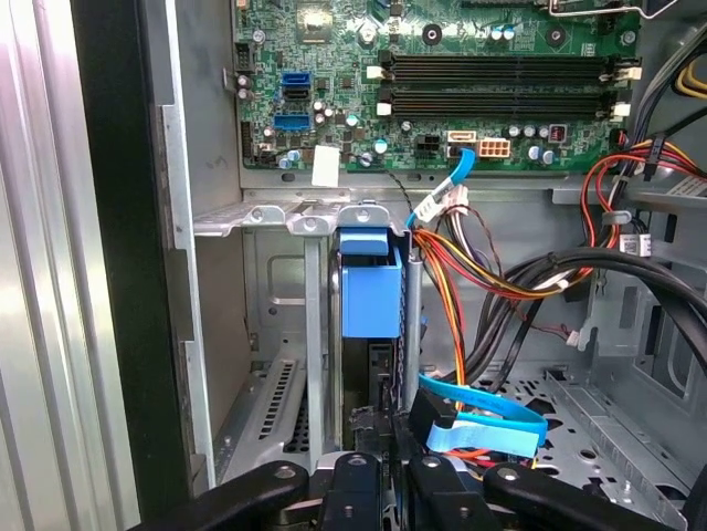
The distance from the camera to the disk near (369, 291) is 0.159m.
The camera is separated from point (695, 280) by 0.222m.
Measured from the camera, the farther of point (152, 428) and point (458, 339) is point (458, 339).
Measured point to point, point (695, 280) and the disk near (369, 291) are 0.181m apart.
